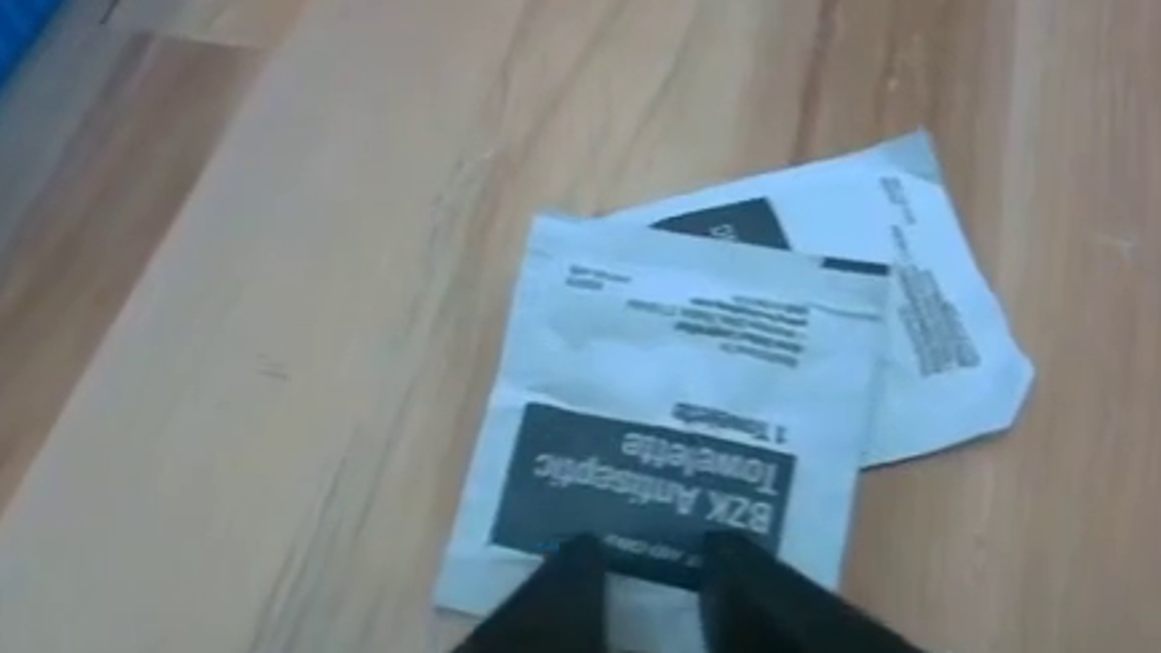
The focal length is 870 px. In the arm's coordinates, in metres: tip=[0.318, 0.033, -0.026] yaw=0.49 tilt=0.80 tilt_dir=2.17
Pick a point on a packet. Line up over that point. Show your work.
Packet: at (659, 426)
Where the gripper would land: (661, 578)
Offset right in the image ≈ 0.001 m
Offset up in the image ≈ 0.012 m
Image right, in the arm's axes = (cos(yaw), sin(yaw)) = (cos(0.49), sin(0.49)) = (0.882, 0.471)
Image up, in the arm's axes = (-sin(yaw), cos(yaw)) = (-0.471, 0.882)
Move = offset right × image right + offset up × image up = 0.001 × (0.882, 0.471) + 0.012 × (-0.471, 0.882) = (-0.005, 0.011) m
Target = tip + move = (0.318, 0.033) + (-0.005, 0.011) = (0.313, 0.044) m
Length of the move = √((-0.005)² + 0.011²) = 0.012 m
Lined up to begin with (within 0.02 m)? 0.012 < 0.02, so yes
